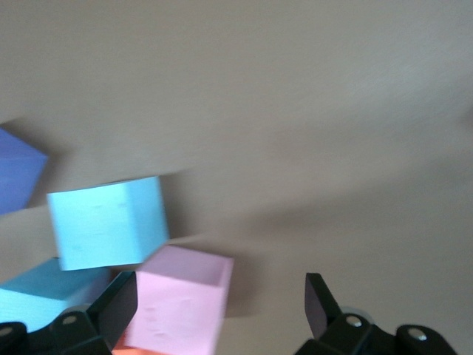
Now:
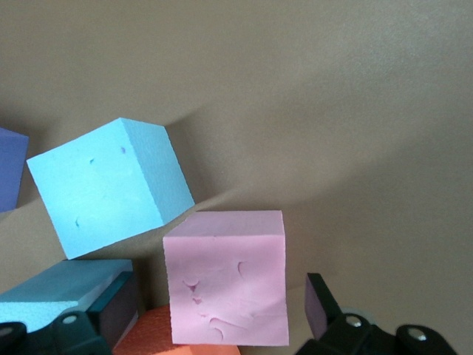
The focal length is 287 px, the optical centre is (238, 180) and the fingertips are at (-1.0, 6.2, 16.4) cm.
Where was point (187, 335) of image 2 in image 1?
[142, 341]
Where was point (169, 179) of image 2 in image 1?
[152, 223]
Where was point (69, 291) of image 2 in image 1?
[56, 290]
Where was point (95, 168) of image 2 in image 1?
[98, 213]
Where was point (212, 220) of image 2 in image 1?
[177, 259]
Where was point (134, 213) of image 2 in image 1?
[120, 249]
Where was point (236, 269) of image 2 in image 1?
[183, 303]
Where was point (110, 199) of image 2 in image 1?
[105, 235]
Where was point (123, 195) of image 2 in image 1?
[114, 234]
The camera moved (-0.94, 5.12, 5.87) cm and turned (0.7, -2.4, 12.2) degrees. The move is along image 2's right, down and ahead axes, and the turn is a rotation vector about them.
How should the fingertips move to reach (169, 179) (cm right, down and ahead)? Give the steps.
Match in image 1: (152, 223)
Lens distortion: small
Corrected for the turn = (152, 223) rotated by (-0.7, 2.4, -12.2) degrees = (176, 242)
Disparity in y = 242 - 179 = 63 px
Pixels from centre = 242 - 180 = 62 px
Depth = (focal length * move down - pixels from centre * move ahead) / disparity = (287 * 5.12 - 62 * 5.87) / 63 = (1469.44 - 363.94) / 63 = 1105.5 / 63 = 17.5 cm
Right of the camera = (x - centre x) * depth / focal length = (169 - 238) * 17.5 / 287 = -4.2 cm
Down from the camera = (y - centre y) * depth / focal length = (179 - 180) * 17.5 / 287 = -0.1 cm
Offset = (right, down, depth) - fingertips = (-4.2, -0.1, 17.5) - (-1.0, 6.2, 16.4) = (-3.2, -6.3, 1.1) cm
If I closed now, would that point be between the fingertips? no
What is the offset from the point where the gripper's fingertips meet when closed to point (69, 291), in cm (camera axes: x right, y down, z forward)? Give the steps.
Match in image 1: (56, 290)
Lens distortion: small
Corrected for the turn = (56, 290) rotated by (-0.7, 2.4, -12.2) degrees = (98, 326)
Disparity in y = 326 - 291 = 35 px
Pixels from centre = 326 - 180 = 146 px
Depth = (focal length * move down - pixels from centre * move ahead) / disparity = (287 * 5.12 - 146 * 5.87) / 35 = (1469.44 - 857.02) / 35 = 612.42 / 35 = 17.5 cm
Right of the camera ~ -10.5 cm
Down from the camera ~ 6.8 cm
Offset = (right, down, depth) - fingertips = (-10.5, 6.8, 17.5) - (-1.0, 6.2, 16.4) = (-9.5, 0.6, 1.1) cm
If I closed now, would that point be between the fingertips? no
